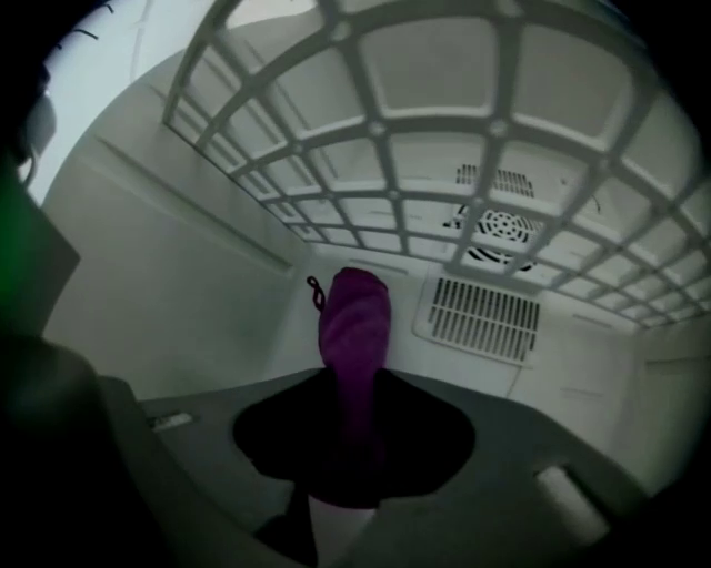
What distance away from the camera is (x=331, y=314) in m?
0.112

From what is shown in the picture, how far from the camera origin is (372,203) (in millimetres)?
178

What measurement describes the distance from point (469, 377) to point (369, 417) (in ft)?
0.255

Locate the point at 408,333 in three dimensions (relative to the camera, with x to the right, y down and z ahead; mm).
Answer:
(40, 40, 127)

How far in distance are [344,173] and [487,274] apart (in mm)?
190

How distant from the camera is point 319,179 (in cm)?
7.3

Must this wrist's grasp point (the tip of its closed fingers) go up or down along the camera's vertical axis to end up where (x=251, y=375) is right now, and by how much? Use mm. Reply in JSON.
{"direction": "down", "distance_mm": 37}

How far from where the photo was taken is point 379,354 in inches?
4.14

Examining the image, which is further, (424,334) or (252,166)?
(424,334)

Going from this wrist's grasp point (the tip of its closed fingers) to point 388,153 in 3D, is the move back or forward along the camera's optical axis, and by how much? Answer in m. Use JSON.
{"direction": "back", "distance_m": 0.057}

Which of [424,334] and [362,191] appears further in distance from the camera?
[424,334]

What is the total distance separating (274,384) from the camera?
6.7cm

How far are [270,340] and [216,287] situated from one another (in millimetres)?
77

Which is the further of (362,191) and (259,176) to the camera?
(259,176)

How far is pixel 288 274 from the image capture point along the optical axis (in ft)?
0.513

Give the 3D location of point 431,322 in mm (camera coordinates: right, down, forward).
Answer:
(58, 31, 124)

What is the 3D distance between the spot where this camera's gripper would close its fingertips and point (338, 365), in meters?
0.007

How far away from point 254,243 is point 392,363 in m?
0.142

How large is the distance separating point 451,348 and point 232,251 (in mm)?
176

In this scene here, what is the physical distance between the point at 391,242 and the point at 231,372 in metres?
0.186

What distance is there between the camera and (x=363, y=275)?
0.382 feet

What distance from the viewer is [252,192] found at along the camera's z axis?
103 millimetres

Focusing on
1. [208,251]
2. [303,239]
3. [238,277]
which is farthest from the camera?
[303,239]

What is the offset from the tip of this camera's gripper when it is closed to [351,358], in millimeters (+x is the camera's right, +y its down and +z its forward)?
(3, -4, -5)

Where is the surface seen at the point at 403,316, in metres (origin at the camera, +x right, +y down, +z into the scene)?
(0.038, 0.027, 0.132)

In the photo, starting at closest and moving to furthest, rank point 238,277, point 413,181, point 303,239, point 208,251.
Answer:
1. point 413,181
2. point 208,251
3. point 238,277
4. point 303,239

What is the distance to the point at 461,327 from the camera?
0.375 ft
